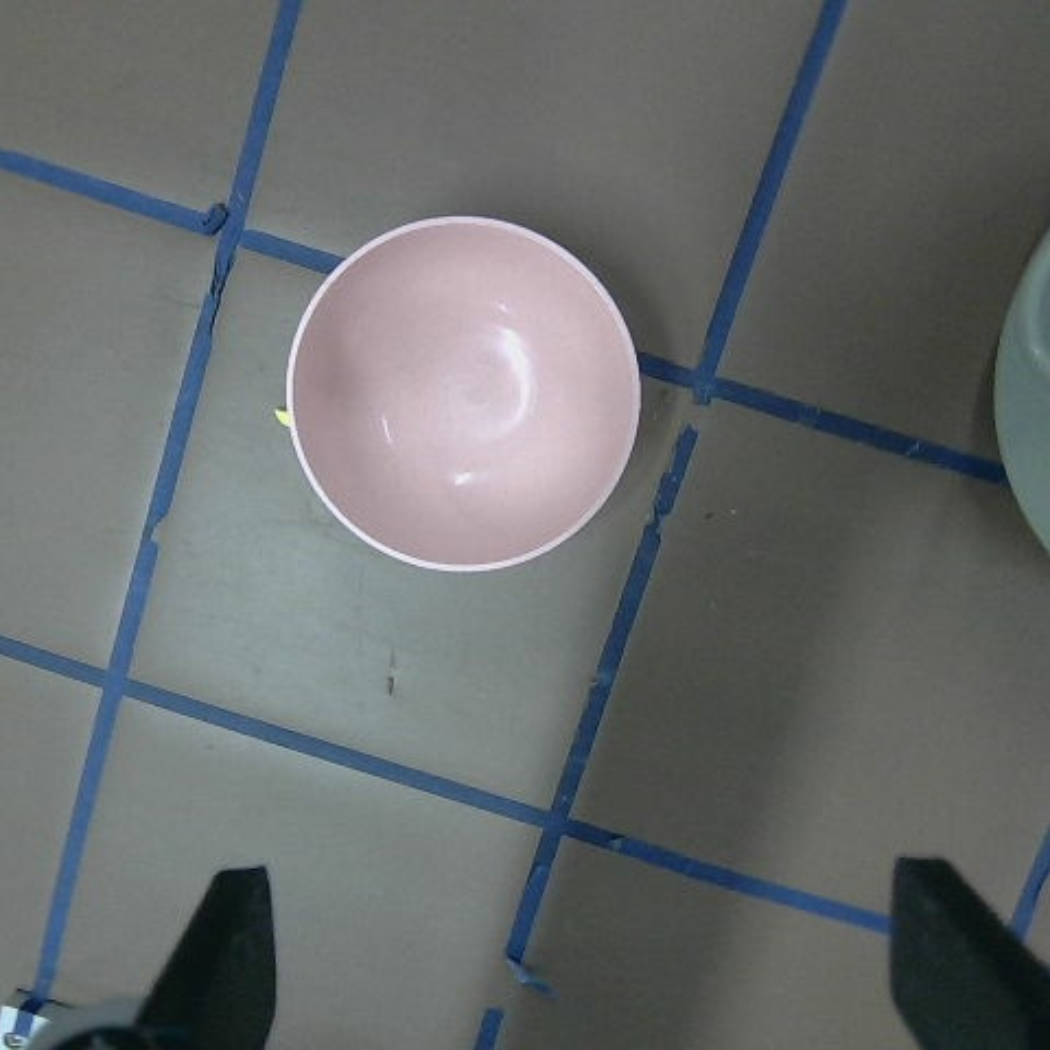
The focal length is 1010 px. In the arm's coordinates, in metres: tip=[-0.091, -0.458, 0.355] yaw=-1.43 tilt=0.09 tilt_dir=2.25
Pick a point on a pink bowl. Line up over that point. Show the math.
Pink bowl: at (462, 383)
Where the gripper would land: (574, 535)
Error right in the image ≈ -0.055 m
Error up in the image ≈ 0.076 m
Image right, in the arm's axes = (cos(yaw), sin(yaw)) = (cos(-1.43), sin(-1.43)) = (0.140, -0.990)
Image up, in the arm's axes = (-sin(yaw), cos(yaw)) = (0.990, 0.140)
Move = error right · image right + error up · image up = -0.055 · (0.140, -0.990) + 0.076 · (0.990, 0.140) = (0.068, 0.065) m
New position = tip + move = (-0.091, -0.458) + (0.068, 0.065) = (-0.023, -0.393) m
Distance to move = √(0.068² + 0.065²) = 0.094 m
Lined up before moving (within 0.02 m)? 0.094 ≥ 0.02, so no
